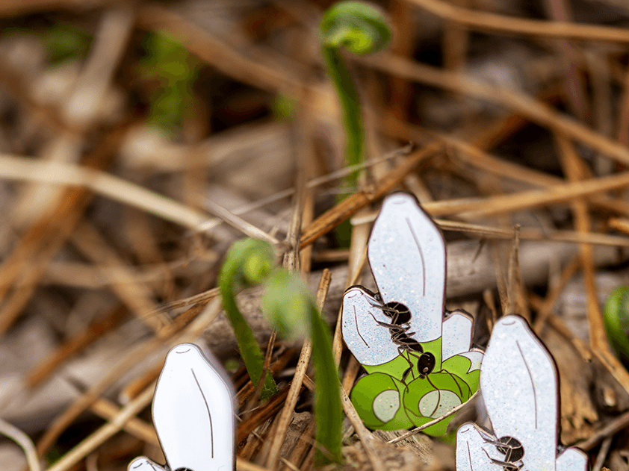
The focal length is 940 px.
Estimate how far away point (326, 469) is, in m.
0.14
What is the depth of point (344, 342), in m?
0.14
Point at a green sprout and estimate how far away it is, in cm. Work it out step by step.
Pixel: (357, 40)
Opposite edges: (346, 244), (352, 0)
Span in pixels = sqrt((352 - 346)^2 + (244 - 0)^2) = 244 px
True span ≈ 4.0 cm
Depth = focal length * true span / span in pixels = 940 * 4.0 / 244 = 15.4 cm
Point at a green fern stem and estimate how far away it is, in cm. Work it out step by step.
Pixel: (234, 315)
Opposite edges: (231, 245), (263, 398)
Span in pixels = sqrt((263 - 231)^2 + (398 - 245)^2) = 156 px
True span ≈ 2.2 cm
Depth = focal length * true span / span in pixels = 940 * 2.2 / 156 = 13.3 cm
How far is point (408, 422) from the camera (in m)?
0.14
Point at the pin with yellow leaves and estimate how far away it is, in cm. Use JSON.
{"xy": [526, 469], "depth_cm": 13.4}
